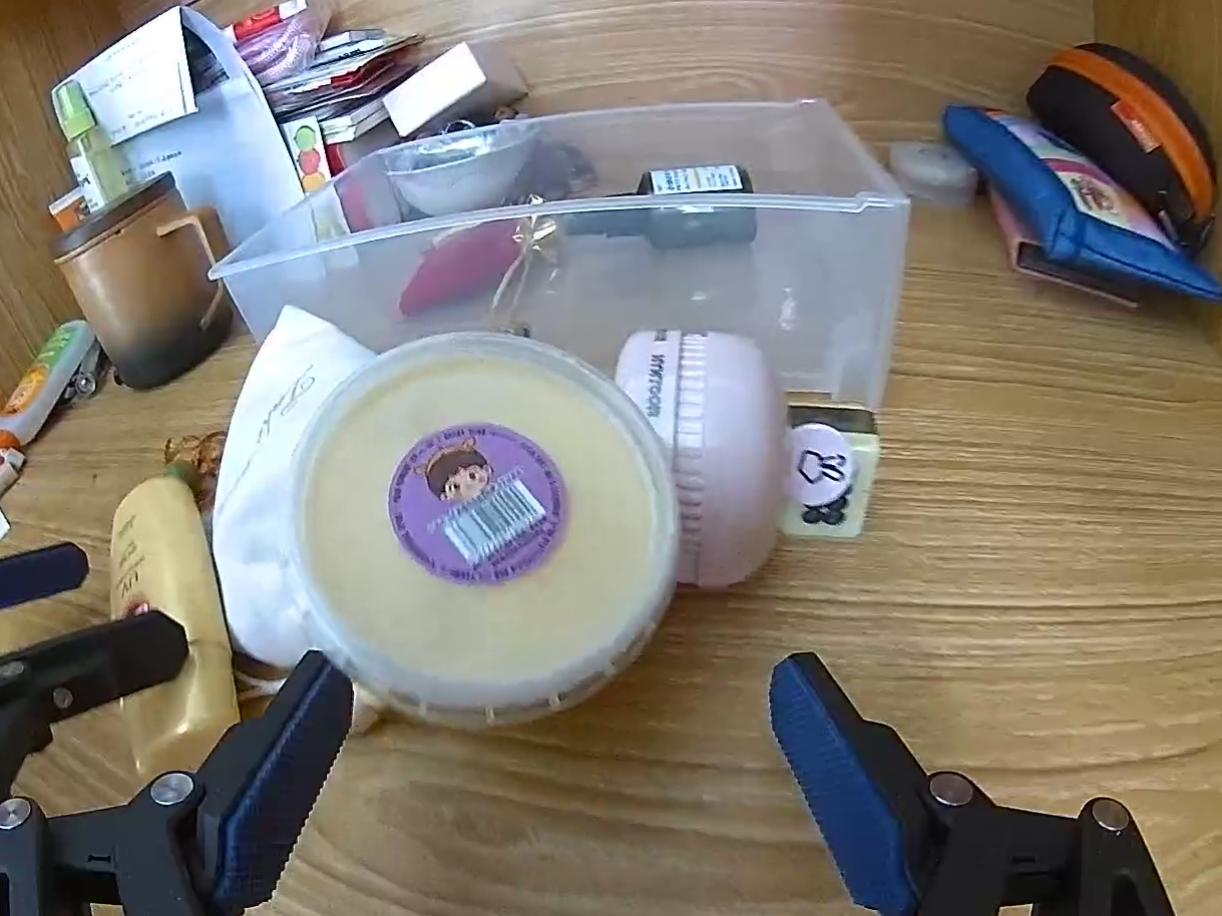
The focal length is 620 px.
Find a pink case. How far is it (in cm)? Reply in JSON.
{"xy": [714, 458], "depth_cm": 12.4}
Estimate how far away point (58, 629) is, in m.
0.192
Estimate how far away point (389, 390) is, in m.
0.108
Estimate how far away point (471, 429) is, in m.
0.108
